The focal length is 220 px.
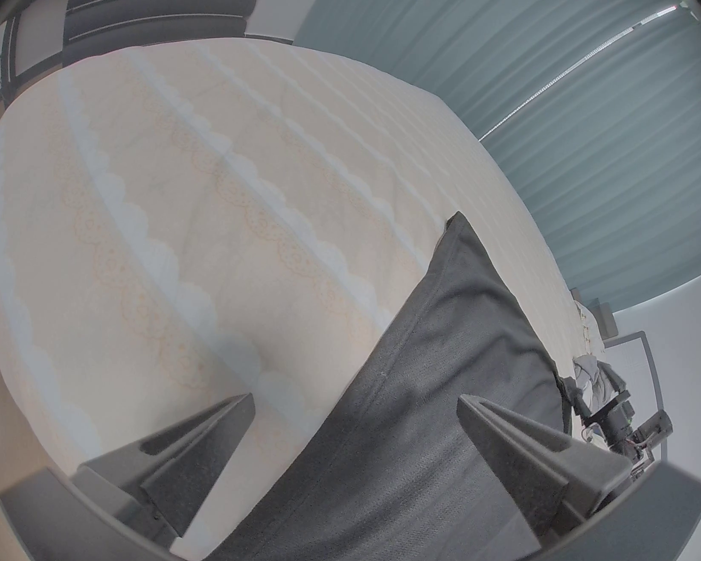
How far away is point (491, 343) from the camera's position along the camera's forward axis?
7.56 inches

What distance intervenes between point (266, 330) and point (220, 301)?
2.6 centimetres

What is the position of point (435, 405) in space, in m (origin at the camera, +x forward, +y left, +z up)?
(0.133, -0.059, -0.086)

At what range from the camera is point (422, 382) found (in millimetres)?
134

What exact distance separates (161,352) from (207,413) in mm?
34

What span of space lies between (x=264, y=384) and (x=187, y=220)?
92 mm

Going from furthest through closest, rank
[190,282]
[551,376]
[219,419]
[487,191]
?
[487,191], [551,376], [190,282], [219,419]

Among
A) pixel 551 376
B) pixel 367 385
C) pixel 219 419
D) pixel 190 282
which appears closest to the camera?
pixel 219 419

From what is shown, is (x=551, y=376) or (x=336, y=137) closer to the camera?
(x=336, y=137)

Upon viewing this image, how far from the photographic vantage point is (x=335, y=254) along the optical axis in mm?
142

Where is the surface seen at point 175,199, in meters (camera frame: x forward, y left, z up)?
(0.098, 0.095, 0.045)

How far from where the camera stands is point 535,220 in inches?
47.39

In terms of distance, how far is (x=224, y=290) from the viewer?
0.097 metres

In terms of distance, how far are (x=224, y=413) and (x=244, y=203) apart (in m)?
0.110

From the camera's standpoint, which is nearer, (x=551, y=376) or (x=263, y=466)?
(x=263, y=466)

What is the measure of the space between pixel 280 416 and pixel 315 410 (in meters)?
0.018

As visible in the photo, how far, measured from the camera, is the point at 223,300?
0.313ft

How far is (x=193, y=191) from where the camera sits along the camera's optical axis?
10.6cm

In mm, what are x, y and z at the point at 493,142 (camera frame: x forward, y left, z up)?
(1108, -890, 878)

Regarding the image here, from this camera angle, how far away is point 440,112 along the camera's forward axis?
0.666m

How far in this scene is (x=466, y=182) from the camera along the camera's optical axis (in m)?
0.386

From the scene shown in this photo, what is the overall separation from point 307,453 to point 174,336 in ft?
0.265

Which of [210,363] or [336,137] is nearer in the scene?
[210,363]
